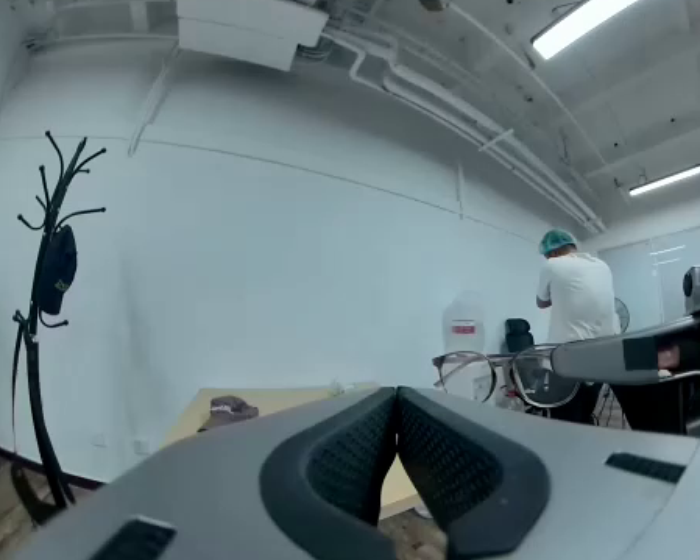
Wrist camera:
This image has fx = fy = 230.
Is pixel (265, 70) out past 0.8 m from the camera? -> Yes.
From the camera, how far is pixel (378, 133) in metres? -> Around 2.07 m.
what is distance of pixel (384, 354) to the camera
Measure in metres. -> Around 1.74 m.
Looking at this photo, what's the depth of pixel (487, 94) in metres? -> Around 2.15 m.
